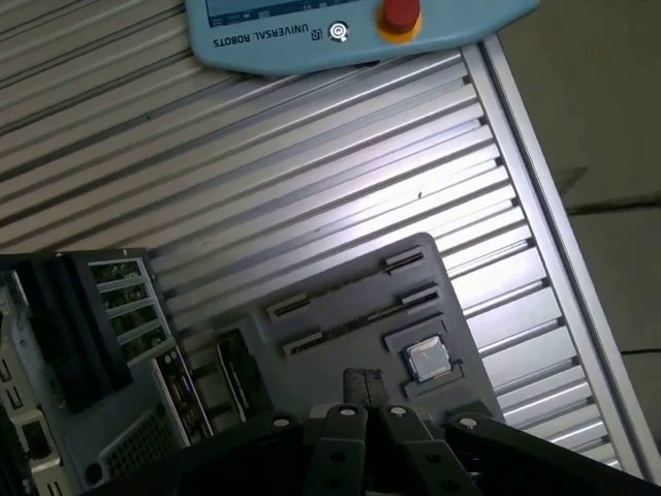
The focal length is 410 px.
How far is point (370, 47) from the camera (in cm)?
32.4
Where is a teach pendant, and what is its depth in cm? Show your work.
Location: (351, 26)
Endpoints: (190, 38), (482, 38)
Apparent size = 482 - 190 = 292 px
Actual size ≈ 23.8 cm
Distance = focal length × actual size / apparent size = 410 × 23.8 / 292 = 33.4 cm
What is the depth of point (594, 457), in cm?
37.5
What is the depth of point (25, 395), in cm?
20.8
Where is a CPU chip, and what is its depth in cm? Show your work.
Location: (426, 357)
Endpoints: (409, 367), (447, 352)
Apparent size = √((447 - 409)² + (367 - 352)²) = 41 px
Actual size ≈ 3.6 cm
Distance = focal length × actual size / apparent size = 410 × 3.6 / 41 = 36.0 cm
